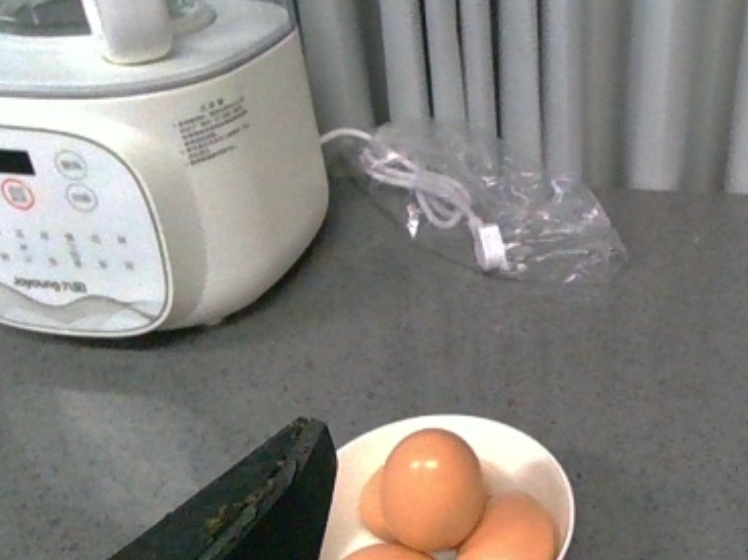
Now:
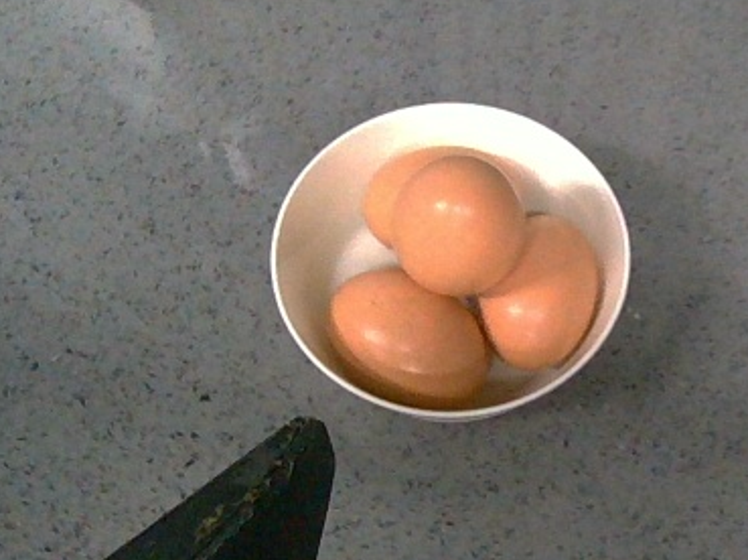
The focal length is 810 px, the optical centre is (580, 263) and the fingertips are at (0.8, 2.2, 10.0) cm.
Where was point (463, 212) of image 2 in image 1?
[434, 466]
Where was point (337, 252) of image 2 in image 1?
[340, 546]
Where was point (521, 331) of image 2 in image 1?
out of view
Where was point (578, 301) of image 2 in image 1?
[537, 544]
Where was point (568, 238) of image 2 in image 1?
[525, 501]
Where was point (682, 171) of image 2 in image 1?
[623, 459]
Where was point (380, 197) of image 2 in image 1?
[372, 493]
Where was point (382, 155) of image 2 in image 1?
[373, 464]
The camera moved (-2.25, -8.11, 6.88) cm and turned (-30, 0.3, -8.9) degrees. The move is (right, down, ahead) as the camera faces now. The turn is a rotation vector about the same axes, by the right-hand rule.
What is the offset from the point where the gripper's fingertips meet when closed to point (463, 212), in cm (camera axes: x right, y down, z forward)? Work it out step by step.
In image 1: (434, 466)
Lens distortion: small
With the camera's turn undone = (434, 466) rotated by (30, -0.3, 8.9) degrees = (431, 7)
Disparity in y = 7 − 212 = -205 px
Pixels from centre = 7 − 263 = -256 px
Depth = (focal length × move down − pixels from centre × move ahead) / disparity = (810 × (-8.11) − (-256) × 6.88) / (-205) = (-6569.1 − (-1761.28)) / (-205) = -4807.82 / (-205) = 23.5 cm
Right of the camera = (x − centre x) × depth / focal length = (463 − 580) × 23.5 / 810 = -3.4 cm
Down from the camera = (y − centre y) × depth / focal length = (212 − 263) × 23.5 / 810 = -1.5 cm
From the fingertips = (right, down, depth) − fingertips = (-3.4, -1.5, 23.5) − (0.8, 2.2, 10.0) = (-4.2, -3.7, 13.5) cm
Between the fingers? no
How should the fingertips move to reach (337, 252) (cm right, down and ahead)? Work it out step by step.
In image 1: (340, 546)
Lens distortion: small
With the camera's turn undone = (340, 546) rotated by (30, -0.3, 8.9) degrees = (335, 71)
Disparity in y = 71 − 252 = -181 px
Pixels from centre = 71 − 263 = -192 px
Depth = (focal length × move down − pixels from centre × move ahead) / disparity = (810 × (-8.11) − (-192) × 6.88) / (-181) = (-6569.1 − (-1320.96)) / (-181) = -5248.14 / (-181) = 29.0 cm
Right of the camera = (x − centre x) × depth / focal length = (337 − 580) × 29.0 / 810 = -8.7 cm
Down from the camera = (y − centre y) × depth / focal length = (252 − 263) × 29.0 / 810 = -0.4 cm
From the fingertips = (right, down, depth) − fingertips = (-8.7, -0.4, 29.0) − (0.8, 2.2, 10.0) = (-9.5, -2.6, 19.0) cm
Between the fingers? no
